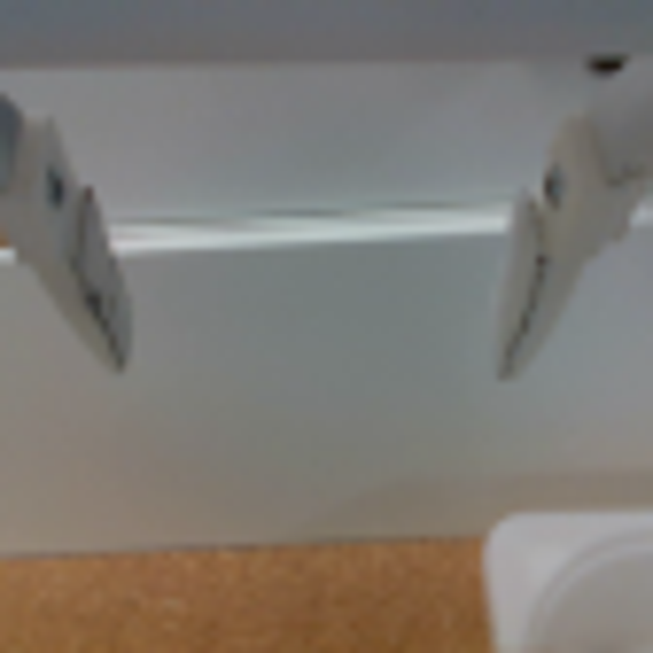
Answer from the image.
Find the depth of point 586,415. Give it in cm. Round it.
47cm

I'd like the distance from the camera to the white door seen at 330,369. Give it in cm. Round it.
44cm

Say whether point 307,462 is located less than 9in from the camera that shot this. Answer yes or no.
no

